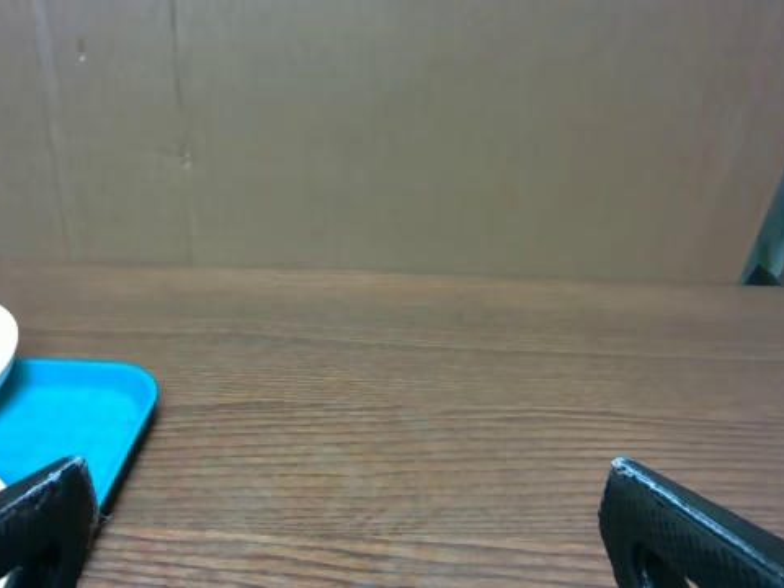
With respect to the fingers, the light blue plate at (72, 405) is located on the left.
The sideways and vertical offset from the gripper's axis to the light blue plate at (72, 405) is 20.3cm left and 16.7cm down.
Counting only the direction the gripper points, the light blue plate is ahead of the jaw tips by 24.6cm.
